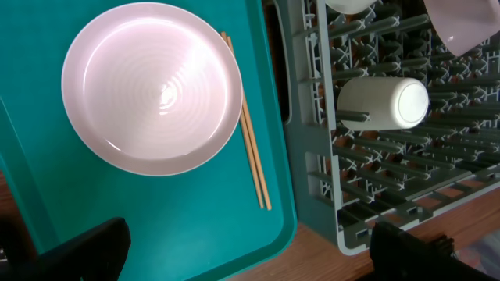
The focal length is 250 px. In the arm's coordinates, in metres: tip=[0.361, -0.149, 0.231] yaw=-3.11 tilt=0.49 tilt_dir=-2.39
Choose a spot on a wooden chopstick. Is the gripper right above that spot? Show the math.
Wooden chopstick: pixel (248, 135)
Spot straight below the gripper: (179, 143)
Offset right in the image ≈ 0.089 m
Offset up in the image ≈ 0.007 m
Image right, in the arm's axes = (cos(yaw), sin(yaw)) = (cos(-3.11), sin(-3.11)) = (-1.000, -0.032)
Image up, in the arm's axes = (-sin(yaw), cos(yaw)) = (0.032, -1.000)
Move = offset right × image right + offset up × image up = 0.089 × (-1.000, -0.032) + 0.007 × (0.032, -1.000) = (-0.089, -0.010) m
Goal = tip + move = (0.361, -0.149) + (-0.089, -0.010) = (0.272, -0.159) m
Distance to move = √((-0.089)² + (-0.010)²) = 0.090 m
Lined up (within 0.02 m)? 0.090 ≥ 0.02, so no
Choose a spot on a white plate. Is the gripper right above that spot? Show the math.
White plate: pixel (151, 82)
Spot straight below the gripper: (179, 143)
Offset right in the image ≈ -0.029 m
Offset up in the image ≈ 0.072 m
Image right, in the arm's axes = (cos(yaw), sin(yaw)) = (cos(-3.11), sin(-3.11)) = (-1.000, -0.032)
Image up, in the arm's axes = (-sin(yaw), cos(yaw)) = (0.032, -1.000)
Move = offset right × image right + offset up × image up = -0.029 × (-1.000, -0.032) + 0.072 × (0.032, -1.000) = (0.031, -0.071) m
Goal = tip + move = (0.361, -0.149) + (0.031, -0.071) = (0.392, -0.220) m
Distance to move = √(0.031² + (-0.071)²) = 0.077 m
Lined up (within 0.02 m)? 0.077 ≥ 0.02, so no
